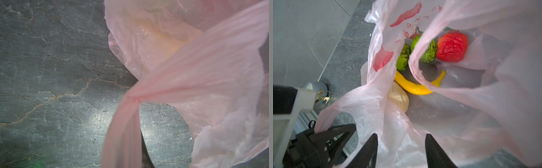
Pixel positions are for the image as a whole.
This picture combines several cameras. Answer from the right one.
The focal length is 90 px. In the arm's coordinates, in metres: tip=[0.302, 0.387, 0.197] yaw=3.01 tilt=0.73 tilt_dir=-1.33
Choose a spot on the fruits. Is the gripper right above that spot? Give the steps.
Fruits: at (452, 46)
Spot straight below the gripper: (423, 117)
Offset right in the picture: about 0.077 m
Offset up in the picture: about 0.153 m
Picture right, in the arm's axes = (cos(yaw), sin(yaw)) = (cos(3.01), sin(3.01)) = (-0.991, 0.131)
Picture up, in the arm's axes = (-sin(yaw), cos(yaw)) = (-0.131, -0.991)
Move = offset right * picture right + offset up * picture up = 0.077 * (-0.991, 0.131) + 0.153 * (-0.131, -0.991) = (-0.096, -0.142) m
Target = tip + move = (0.302, 0.387) + (-0.096, -0.142) = (0.206, 0.245) m
Distance to move = sqrt((-0.096)^2 + (-0.142)^2) = 0.171 m
Lined up (within 0.02 m)? 0.171 >= 0.02, so no
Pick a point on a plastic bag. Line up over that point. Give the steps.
Plastic bag: at (375, 102)
Spot straight below the gripper: (423, 117)
Offset right in the picture: about -0.067 m
Offset up in the picture: about 0.035 m
Picture right, in the arm's axes = (cos(yaw), sin(yaw)) = (cos(3.01), sin(3.01)) = (-0.991, 0.131)
Picture up, in the arm's axes = (-sin(yaw), cos(yaw)) = (-0.131, -0.991)
Move = offset right * picture right + offset up * picture up = -0.067 * (-0.991, 0.131) + 0.035 * (-0.131, -0.991) = (0.062, -0.043) m
Target = tip + move = (0.302, 0.387) + (0.062, -0.043) = (0.364, 0.344) m
Distance to move = sqrt(0.062^2 + (-0.043)^2) = 0.075 m
Lined up before moving (within 0.02 m)? 0.075 >= 0.02, so no
